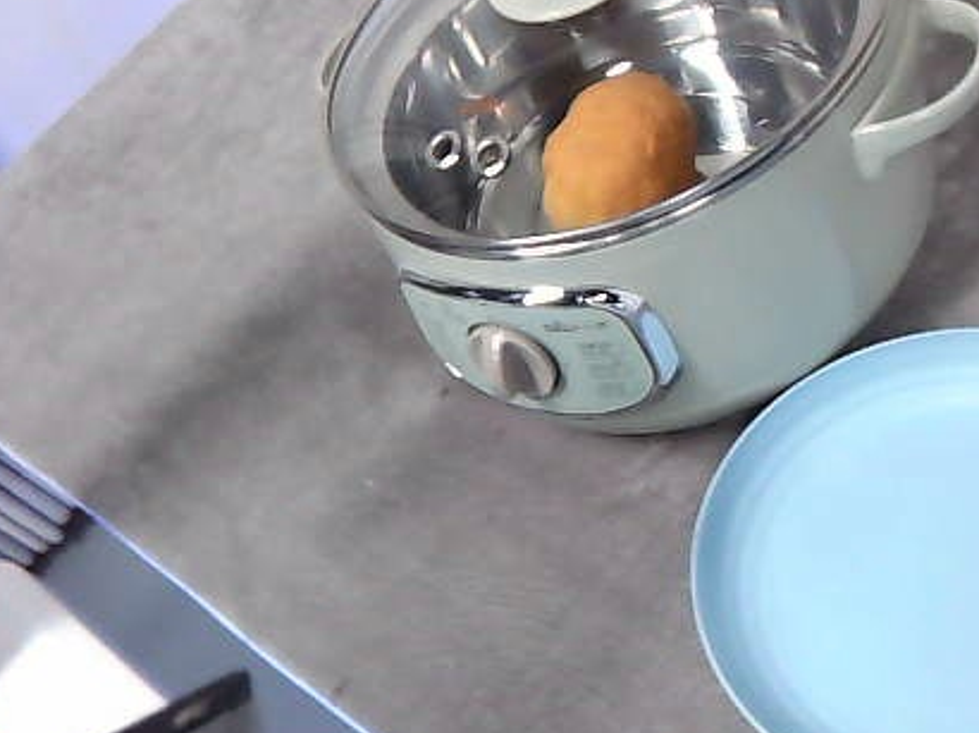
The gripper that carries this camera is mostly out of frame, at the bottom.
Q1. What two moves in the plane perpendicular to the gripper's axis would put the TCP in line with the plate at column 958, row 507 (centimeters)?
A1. 12.6 cm to the right, then 8.6 cm down

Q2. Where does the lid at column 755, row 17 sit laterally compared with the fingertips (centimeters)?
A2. 5.3 cm to the right

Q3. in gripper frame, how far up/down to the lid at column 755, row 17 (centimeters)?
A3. 9.6 cm up

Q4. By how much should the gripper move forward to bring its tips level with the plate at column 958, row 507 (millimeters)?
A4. 278 mm

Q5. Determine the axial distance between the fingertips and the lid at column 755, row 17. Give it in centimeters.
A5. 41.6 cm

